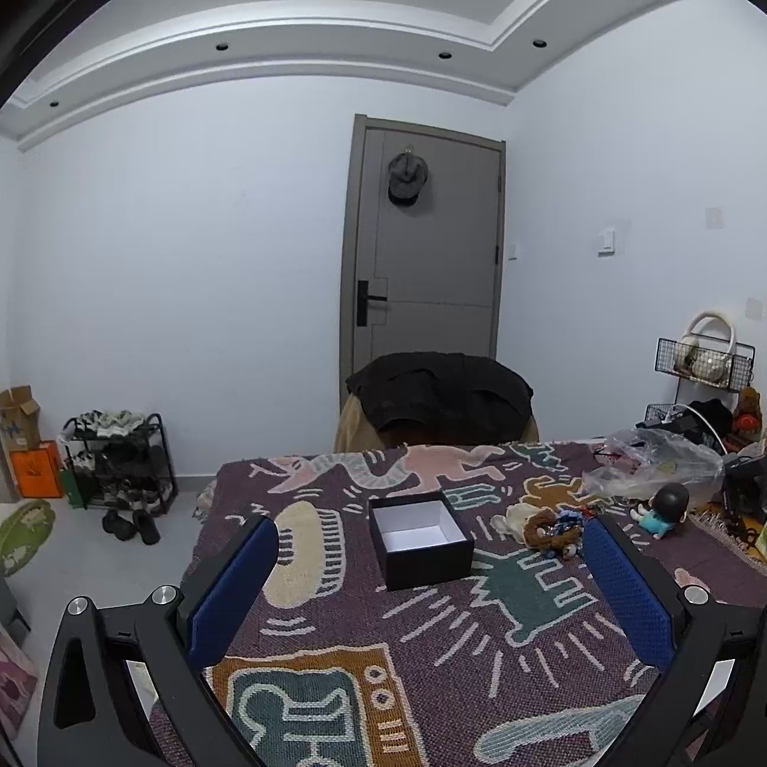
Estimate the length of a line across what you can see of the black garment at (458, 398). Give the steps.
Physical size ≈ 47.7 cm
Edges: (350, 391), (530, 403)
Size in pixels = √((530 - 350)² + (403 - 391)²) = 180 px
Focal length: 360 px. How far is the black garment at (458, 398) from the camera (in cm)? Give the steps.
Depth = focal length × physical size / size in pixels = 360 × 47.7 / 180 = 95.4 cm
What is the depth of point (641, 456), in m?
0.612
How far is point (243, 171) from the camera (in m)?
1.365
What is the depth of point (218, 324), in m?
1.574
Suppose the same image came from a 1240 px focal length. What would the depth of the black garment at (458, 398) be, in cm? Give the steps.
Depth = focal length × physical size / size in pixels = 1240 × 47.7 / 180 = 328.6 cm
